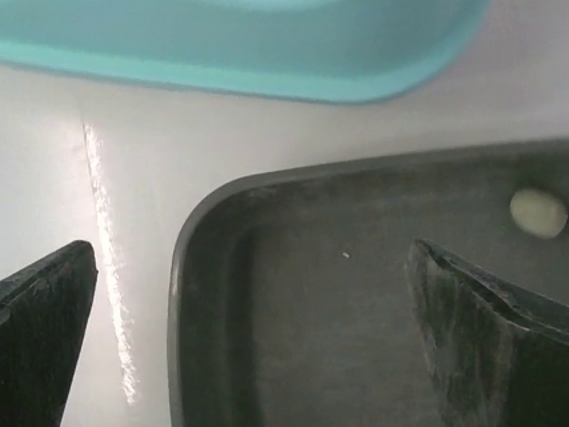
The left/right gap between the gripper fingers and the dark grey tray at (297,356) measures three centimetres to the right.
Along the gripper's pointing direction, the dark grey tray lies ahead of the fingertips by six centimetres.
